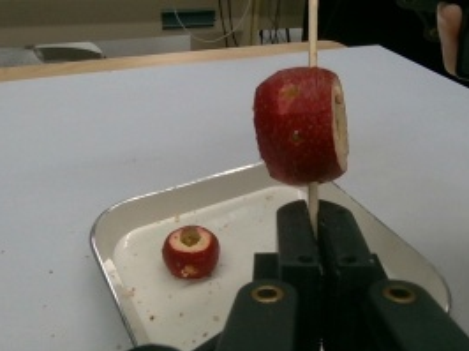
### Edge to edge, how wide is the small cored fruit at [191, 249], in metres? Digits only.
0.027

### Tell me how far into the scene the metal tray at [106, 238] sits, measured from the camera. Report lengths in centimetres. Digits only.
20.6

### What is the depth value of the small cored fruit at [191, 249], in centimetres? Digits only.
19.2

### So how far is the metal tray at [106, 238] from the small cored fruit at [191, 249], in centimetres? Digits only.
5.1

